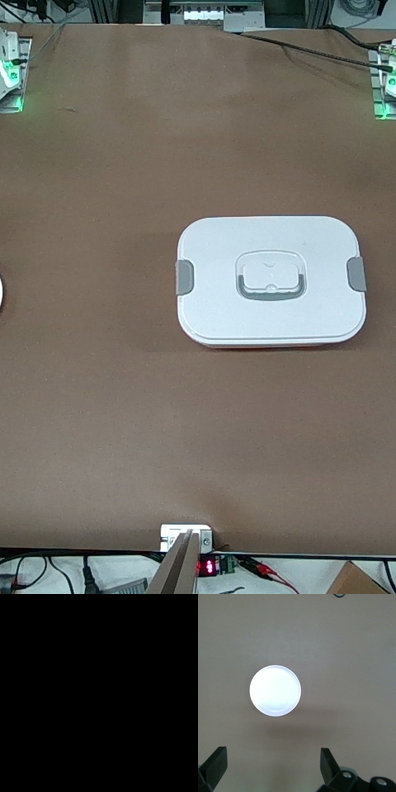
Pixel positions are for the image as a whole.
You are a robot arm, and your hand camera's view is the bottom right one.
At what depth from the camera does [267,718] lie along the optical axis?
1.960ft

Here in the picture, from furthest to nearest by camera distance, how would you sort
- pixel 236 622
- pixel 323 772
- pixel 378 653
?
pixel 378 653 > pixel 236 622 > pixel 323 772

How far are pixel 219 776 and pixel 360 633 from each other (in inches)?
23.76

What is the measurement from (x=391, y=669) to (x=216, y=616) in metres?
0.655

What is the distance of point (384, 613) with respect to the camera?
57.2 cm

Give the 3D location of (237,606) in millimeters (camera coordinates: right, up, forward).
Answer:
(-208, 306, 545)

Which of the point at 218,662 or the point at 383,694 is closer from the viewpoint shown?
the point at 218,662

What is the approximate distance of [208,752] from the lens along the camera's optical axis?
602 millimetres

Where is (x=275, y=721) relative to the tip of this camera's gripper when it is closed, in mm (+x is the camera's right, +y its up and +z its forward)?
(-60, -46, 438)

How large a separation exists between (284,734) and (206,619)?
505mm

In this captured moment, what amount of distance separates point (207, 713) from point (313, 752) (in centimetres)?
43.5

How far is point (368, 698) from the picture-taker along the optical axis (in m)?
0.606

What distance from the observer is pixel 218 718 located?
0.588 meters

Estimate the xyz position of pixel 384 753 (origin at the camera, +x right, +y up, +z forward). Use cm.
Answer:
(33.5, -23.4, 63.3)

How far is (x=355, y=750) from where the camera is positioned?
627 millimetres

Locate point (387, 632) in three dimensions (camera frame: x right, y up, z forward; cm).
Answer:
(31.8, 21.4, 58.1)

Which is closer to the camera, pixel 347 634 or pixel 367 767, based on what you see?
pixel 347 634

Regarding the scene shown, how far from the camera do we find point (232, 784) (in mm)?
623

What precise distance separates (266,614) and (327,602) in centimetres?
21.5

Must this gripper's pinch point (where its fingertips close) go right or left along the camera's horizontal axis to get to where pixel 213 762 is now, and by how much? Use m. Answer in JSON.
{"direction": "left", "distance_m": 0.041}

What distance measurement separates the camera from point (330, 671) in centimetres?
58.8

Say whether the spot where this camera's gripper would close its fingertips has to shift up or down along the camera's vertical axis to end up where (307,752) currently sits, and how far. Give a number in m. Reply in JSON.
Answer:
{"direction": "down", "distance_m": 0.170}

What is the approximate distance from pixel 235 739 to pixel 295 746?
233 mm

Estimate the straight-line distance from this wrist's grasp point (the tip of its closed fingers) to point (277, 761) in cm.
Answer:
50.5

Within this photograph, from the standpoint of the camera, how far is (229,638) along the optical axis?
0.557 metres

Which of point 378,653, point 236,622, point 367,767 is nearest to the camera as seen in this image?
point 236,622
